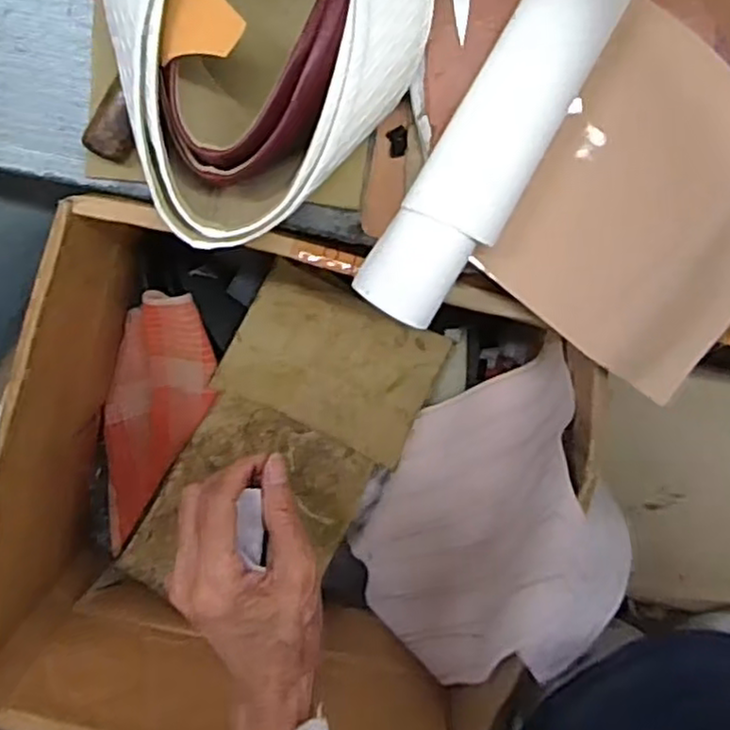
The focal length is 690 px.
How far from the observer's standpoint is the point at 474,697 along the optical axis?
538 millimetres

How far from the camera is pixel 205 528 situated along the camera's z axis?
35.5 cm

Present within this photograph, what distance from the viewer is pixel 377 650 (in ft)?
1.994

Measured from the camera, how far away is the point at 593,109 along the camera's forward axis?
37.3cm

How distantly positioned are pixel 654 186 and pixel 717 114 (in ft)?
0.174

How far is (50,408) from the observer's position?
1.635 ft

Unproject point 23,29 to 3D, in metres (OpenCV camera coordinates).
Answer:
(-0.214, -0.211, 0.402)

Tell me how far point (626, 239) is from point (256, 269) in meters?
0.297

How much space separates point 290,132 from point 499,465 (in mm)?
335

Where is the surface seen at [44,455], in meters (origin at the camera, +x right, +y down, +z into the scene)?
(-0.226, 0.057, 0.516)

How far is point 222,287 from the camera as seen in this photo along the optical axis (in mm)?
584

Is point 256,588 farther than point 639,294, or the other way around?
point 639,294

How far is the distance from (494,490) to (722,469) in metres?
0.301

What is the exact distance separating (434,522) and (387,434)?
7.9cm

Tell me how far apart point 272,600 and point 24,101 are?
32.8cm

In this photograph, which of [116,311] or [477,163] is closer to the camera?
[477,163]

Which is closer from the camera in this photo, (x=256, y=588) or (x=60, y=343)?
(x=256, y=588)

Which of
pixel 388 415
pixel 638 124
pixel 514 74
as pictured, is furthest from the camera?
pixel 388 415

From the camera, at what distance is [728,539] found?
73.5 cm

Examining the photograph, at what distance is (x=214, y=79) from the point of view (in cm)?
38.3

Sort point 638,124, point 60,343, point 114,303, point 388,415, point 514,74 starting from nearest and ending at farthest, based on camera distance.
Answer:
point 514,74 → point 638,124 → point 60,343 → point 114,303 → point 388,415

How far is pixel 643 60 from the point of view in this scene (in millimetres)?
360

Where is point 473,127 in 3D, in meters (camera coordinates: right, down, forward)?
(0.057, -0.126, 0.341)
